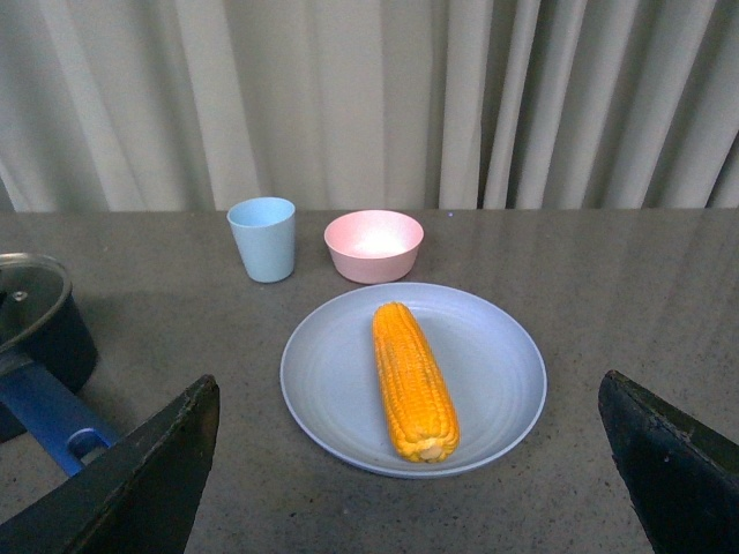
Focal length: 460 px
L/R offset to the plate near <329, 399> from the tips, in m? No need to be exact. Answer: 0.04 m left
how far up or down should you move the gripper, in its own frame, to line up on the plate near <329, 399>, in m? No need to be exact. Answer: 0.21 m down
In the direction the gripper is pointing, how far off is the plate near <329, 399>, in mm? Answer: about 208 mm
